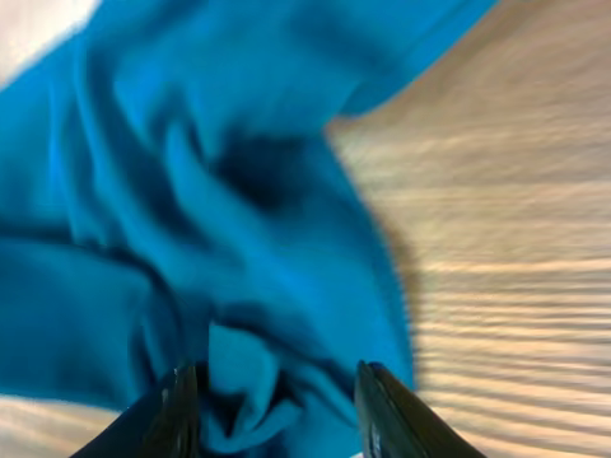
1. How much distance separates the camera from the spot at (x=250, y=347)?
about 8.0 inches
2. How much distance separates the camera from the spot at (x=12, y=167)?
about 10.5 inches
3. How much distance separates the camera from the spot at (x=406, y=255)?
about 6.7 inches
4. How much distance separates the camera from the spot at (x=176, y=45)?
about 7.6 inches
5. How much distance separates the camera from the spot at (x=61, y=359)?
about 10.2 inches
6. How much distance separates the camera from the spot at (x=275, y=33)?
about 6.8 inches
